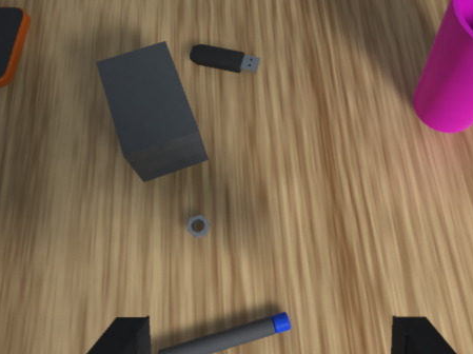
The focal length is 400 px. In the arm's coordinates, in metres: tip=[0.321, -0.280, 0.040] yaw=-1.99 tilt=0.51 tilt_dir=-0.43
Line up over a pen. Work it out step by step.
Pen: at (220, 340)
Spot straight below the gripper: (269, 342)
Error right in the picture ≈ -0.028 m
Error up in the picture ≈ 0.001 m
Picture right, in the arm's axes = (cos(yaw), sin(yaw)) = (cos(-1.99), sin(-1.99)) = (-0.407, -0.913)
Picture up, in the arm's axes = (-sin(yaw), cos(yaw)) = (0.913, -0.407)
Move = error right × picture right + error up × picture up = -0.028 × (-0.407, -0.913) + 0.001 × (0.913, -0.407) = (0.012, 0.025) m
New position = tip + move = (0.321, -0.280) + (0.012, 0.025) = (0.333, -0.255) m
Distance to move = √(0.012² + 0.025²) = 0.028 m
Lined up already (within 0.02 m)? 0.028 ≥ 0.02, so no
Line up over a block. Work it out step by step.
Block: at (151, 112)
Spot straight below the gripper: (269, 342)
Error right in the picture ≈ -0.072 m
Error up in the picture ≈ 0.131 m
Picture right, in the arm's axes = (cos(yaw), sin(yaw)) = (cos(-1.99), sin(-1.99)) = (-0.407, -0.913)
Picture up, in the arm's axes = (-sin(yaw), cos(yaw)) = (0.913, -0.407)
Move = error right × picture right + error up × picture up = -0.072 × (-0.407, -0.913) + 0.131 × (0.913, -0.407) = (0.149, 0.012) m
New position = tip + move = (0.321, -0.280) + (0.149, 0.012) = (0.470, -0.268) m
Distance to move = √(0.149² + 0.012²) = 0.149 m
Lined up already (within 0.02 m)? 0.149 ≥ 0.02, so no
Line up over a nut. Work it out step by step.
Nut: at (194, 222)
Spot straight below the gripper: (269, 342)
Error right in the picture ≈ -0.049 m
Error up in the picture ≈ 0.072 m
Picture right, in the arm's axes = (cos(yaw), sin(yaw)) = (cos(-1.99), sin(-1.99)) = (-0.407, -0.913)
Picture up, in the arm's axes = (-sin(yaw), cos(yaw)) = (0.913, -0.407)
Move = error right × picture right + error up × picture up = -0.049 × (-0.407, -0.913) + 0.072 × (0.913, -0.407) = (0.086, 0.015) m
New position = tip + move = (0.321, -0.280) + (0.086, 0.015) = (0.407, -0.265) m
Distance to move = √(0.086² + 0.015²) = 0.087 m
Lined up already (within 0.02 m)? 0.087 ≥ 0.02, so no
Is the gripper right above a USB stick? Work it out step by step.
USB stick: at (223, 59)
Spot straight below the gripper: (269, 342)
Error right in the picture ≈ -0.033 m
Error up in the picture ≈ 0.195 m
Picture right, in the arm's axes = (cos(yaw), sin(yaw)) = (cos(-1.99), sin(-1.99)) = (-0.407, -0.913)
Picture up, in the arm's axes = (-sin(yaw), cos(yaw)) = (0.913, -0.407)
Move = error right × picture right + error up × picture up = -0.033 × (-0.407, -0.913) + 0.195 × (0.913, -0.407) = (0.191, -0.049) m
New position = tip + move = (0.321, -0.280) + (0.191, -0.049) = (0.512, -0.329) m
Distance to move = √(0.191² + (-0.049)²) = 0.197 m
Lined up (within 0.02 m)? 0.197 ≥ 0.02, so no
